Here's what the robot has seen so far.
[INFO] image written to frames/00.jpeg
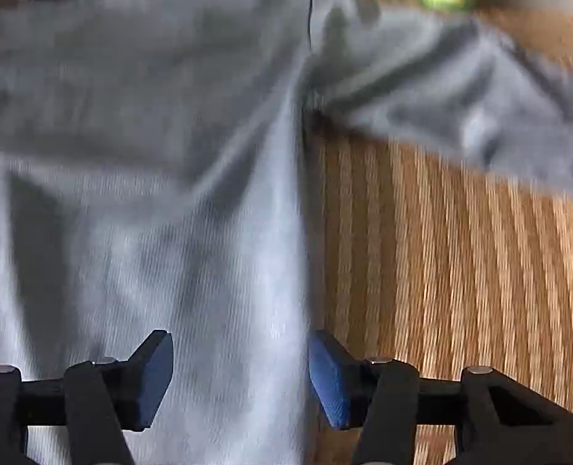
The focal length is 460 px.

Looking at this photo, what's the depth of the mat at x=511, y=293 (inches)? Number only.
10.2
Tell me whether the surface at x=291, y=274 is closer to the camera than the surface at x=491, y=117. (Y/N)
Y.
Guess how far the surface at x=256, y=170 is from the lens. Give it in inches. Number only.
11.5
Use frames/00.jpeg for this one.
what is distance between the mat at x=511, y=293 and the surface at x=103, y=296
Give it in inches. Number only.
9.6
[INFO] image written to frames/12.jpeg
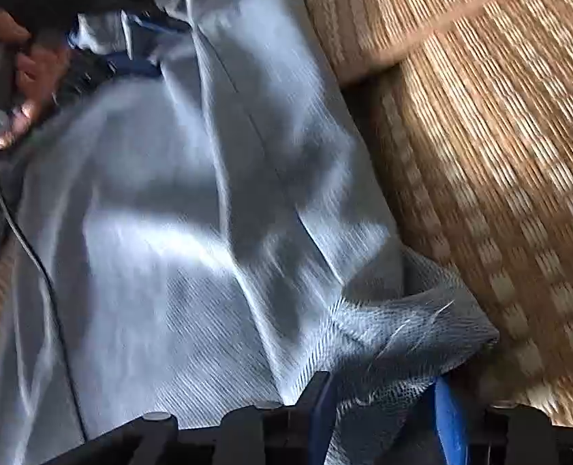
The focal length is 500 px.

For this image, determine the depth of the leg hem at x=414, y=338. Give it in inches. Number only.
5.5
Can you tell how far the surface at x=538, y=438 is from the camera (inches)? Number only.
3.0
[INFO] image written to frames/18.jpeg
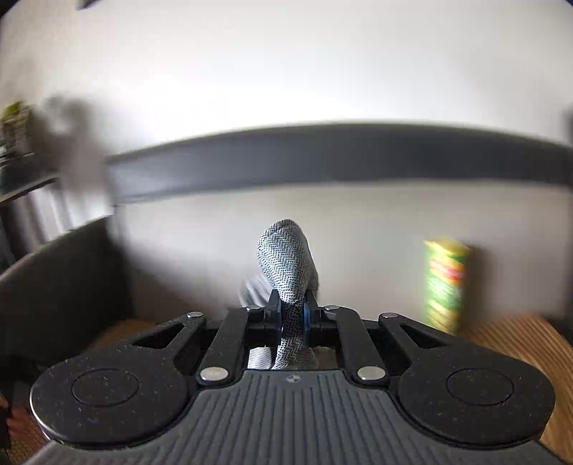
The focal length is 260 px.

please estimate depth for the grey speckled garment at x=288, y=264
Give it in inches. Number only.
5.0
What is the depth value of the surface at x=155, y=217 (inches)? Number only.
22.2
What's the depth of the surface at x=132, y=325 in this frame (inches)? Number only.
22.9
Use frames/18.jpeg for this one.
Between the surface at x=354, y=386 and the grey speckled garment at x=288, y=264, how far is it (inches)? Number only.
3.0
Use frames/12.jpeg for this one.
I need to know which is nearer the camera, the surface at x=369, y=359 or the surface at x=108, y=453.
surface at x=108, y=453
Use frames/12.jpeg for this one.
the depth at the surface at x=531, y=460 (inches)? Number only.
2.7
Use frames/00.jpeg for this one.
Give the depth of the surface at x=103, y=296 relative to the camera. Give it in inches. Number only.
9.9
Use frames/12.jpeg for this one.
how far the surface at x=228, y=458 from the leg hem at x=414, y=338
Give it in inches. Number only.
3.1
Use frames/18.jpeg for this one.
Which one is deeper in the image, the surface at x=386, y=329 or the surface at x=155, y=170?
surface at x=155, y=170
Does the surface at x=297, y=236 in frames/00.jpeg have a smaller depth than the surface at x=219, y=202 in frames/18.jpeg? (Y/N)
Y.
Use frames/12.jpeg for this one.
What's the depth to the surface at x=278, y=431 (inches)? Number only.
3.6
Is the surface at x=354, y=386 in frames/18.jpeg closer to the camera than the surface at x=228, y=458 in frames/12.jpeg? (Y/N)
Y.
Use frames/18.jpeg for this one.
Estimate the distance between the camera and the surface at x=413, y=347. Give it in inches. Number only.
2.6
